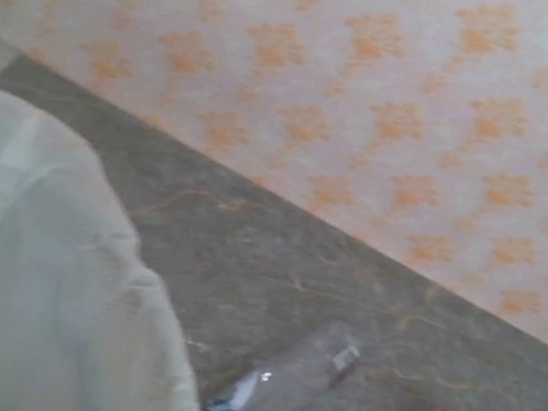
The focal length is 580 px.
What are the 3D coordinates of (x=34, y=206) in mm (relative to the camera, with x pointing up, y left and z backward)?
(0, 96, -230)

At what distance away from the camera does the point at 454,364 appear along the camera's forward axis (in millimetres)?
664

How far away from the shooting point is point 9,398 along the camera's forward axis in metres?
0.294

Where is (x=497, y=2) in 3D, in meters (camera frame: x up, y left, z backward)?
(0.167, -0.184, -0.479)

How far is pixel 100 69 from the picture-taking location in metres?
0.622

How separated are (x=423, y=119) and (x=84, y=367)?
42.8cm

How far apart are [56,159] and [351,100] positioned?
39.7cm

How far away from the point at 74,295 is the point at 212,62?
389 mm

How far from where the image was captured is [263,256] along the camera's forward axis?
24.36 inches

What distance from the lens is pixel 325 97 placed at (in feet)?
1.916

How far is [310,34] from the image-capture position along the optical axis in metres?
0.540

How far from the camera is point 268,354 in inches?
21.86

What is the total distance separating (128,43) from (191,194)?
16.9 cm

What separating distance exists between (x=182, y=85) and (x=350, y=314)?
0.306 metres

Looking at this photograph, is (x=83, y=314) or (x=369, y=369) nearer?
(x=83, y=314)

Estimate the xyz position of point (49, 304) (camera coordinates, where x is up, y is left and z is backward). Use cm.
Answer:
(-4.4, 10.0, -25.3)

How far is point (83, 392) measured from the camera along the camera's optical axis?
25.8cm

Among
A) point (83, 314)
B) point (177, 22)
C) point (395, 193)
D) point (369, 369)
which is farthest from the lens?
point (395, 193)

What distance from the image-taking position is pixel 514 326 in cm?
75.5

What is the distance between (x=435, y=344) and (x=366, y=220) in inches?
6.42

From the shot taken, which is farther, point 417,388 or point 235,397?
point 417,388

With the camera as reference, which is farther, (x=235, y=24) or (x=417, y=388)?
(x=417, y=388)

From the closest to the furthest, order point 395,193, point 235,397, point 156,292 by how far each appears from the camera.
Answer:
1. point 156,292
2. point 235,397
3. point 395,193
